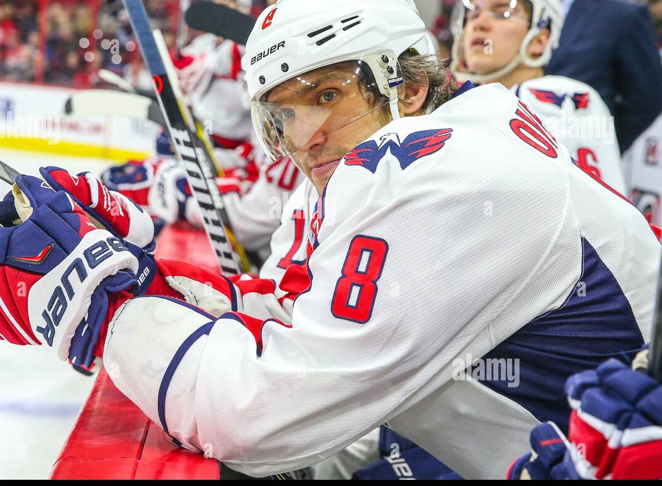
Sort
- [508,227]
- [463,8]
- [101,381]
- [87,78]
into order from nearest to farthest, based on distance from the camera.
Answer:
[508,227]
[101,381]
[463,8]
[87,78]

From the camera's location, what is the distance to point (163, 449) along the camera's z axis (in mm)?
1206

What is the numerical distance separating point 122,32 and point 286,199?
28.1 ft

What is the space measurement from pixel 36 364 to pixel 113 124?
250 inches

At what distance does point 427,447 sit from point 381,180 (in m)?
0.47

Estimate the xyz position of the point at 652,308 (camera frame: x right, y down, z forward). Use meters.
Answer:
(0.46, 0.09, 1.20)

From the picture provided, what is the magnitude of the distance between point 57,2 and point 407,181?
35.1ft

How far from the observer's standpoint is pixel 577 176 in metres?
1.23

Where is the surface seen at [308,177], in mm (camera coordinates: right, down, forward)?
(-40, -119, 1488)

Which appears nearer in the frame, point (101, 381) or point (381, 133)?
point (381, 133)

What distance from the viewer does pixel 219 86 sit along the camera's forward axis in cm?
426

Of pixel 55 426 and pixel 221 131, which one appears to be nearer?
pixel 55 426

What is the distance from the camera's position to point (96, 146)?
28.7 feet

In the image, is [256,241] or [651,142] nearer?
[256,241]

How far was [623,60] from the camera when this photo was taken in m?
3.21

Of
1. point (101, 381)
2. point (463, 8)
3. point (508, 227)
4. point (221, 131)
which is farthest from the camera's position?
point (221, 131)

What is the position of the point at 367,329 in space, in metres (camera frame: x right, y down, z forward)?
(0.05, 0.11, 1.04)

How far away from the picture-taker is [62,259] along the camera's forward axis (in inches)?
46.1

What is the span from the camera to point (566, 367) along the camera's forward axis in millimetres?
1179

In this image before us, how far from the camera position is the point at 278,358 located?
1089 mm

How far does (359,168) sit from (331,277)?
0.16 meters
